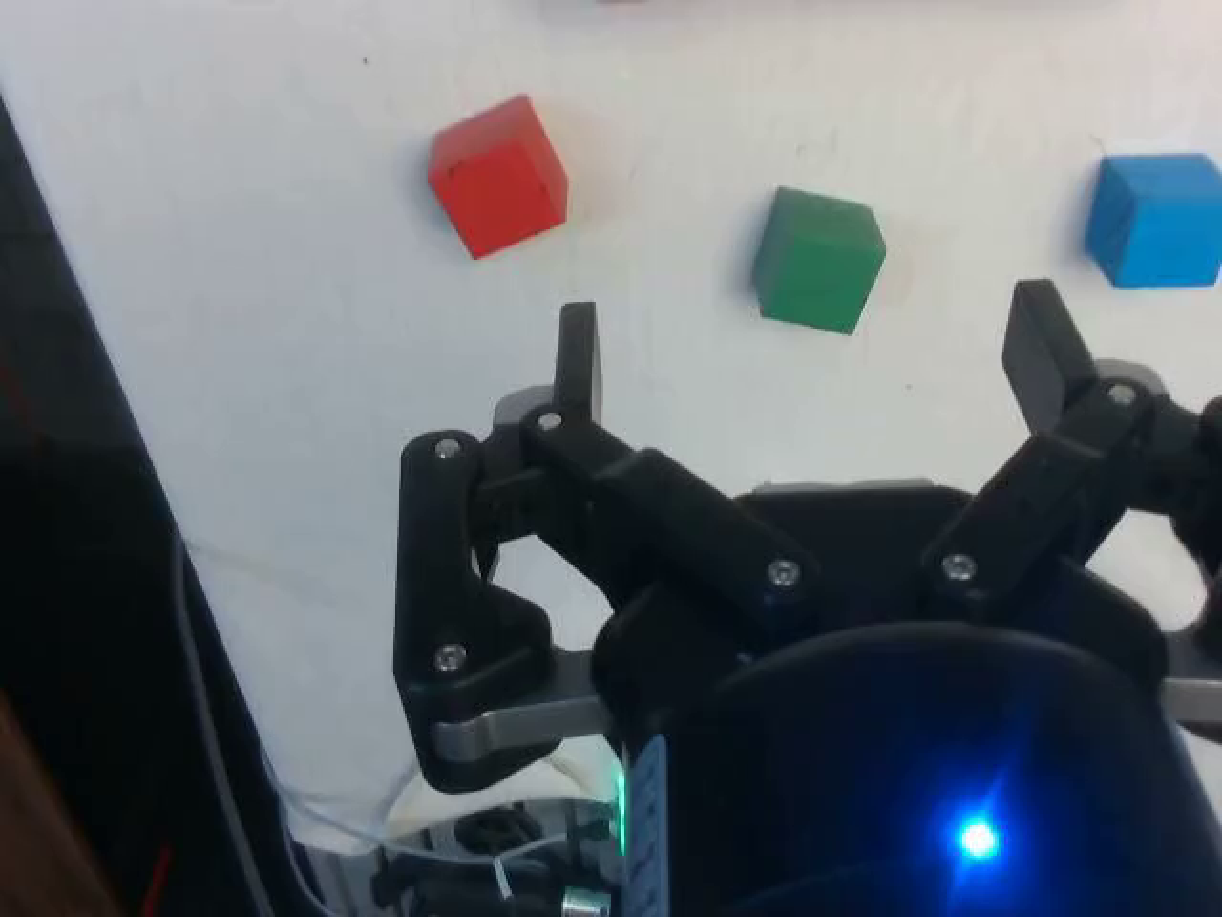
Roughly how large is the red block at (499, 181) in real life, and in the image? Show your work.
Real size ≈ 6.3 cm
Endpoints: (471, 119), (524, 237)
Size in the image = √((524 − 471)² + (237 − 119)²) = 129 px
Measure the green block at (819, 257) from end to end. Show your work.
Real size ≈ 6.6 cm
Endpoints: (805, 323), (833, 198)
Size in the image = √((833 − 805)² + (323 − 198)²) = 128 px
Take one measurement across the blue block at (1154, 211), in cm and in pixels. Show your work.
Real size ≈ 6.6 cm
Endpoints: (1154, 155), (1154, 287)
Size in the image = 287 − 155 = 132 px
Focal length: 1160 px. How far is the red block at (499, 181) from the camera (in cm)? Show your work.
Distance from the camera = focal length × real size ÷ size in the image = 1160 × 6.3 ÷ 129 = 56.7 cm
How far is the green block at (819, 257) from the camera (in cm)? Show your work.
Distance from the camera = focal length × real size ÷ size in the image = 1160 × 6.6 ÷ 128 = 59.8 cm
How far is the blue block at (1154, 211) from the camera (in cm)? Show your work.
Distance from the camera = focal length × real size ÷ size in the image = 1160 × 6.6 ÷ 132 = 58.0 cm
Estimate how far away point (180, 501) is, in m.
0.724
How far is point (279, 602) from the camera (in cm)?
77.9
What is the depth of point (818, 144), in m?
0.579
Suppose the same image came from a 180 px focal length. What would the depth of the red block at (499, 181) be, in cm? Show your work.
Distance from the camera = focal length × real size ÷ size in the image = 180 × 6.3 ÷ 129 = 8.8 cm
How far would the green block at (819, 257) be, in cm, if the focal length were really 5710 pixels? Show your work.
Distance from the camera = focal length × real size ÷ size in the image = 5710 × 6.6 ÷ 128 = 294.4 cm
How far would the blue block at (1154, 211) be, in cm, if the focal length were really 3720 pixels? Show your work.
Distance from the camera = focal length × real size ÷ size in the image = 3720 × 6.6 ÷ 132 = 186.0 cm
